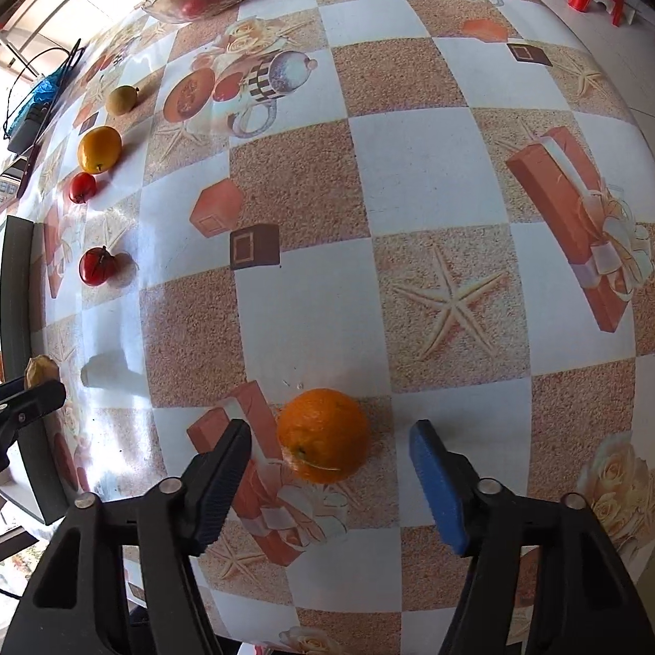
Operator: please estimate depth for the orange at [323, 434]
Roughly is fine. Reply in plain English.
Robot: Maybe 12 cm.
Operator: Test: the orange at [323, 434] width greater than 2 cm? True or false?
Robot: true
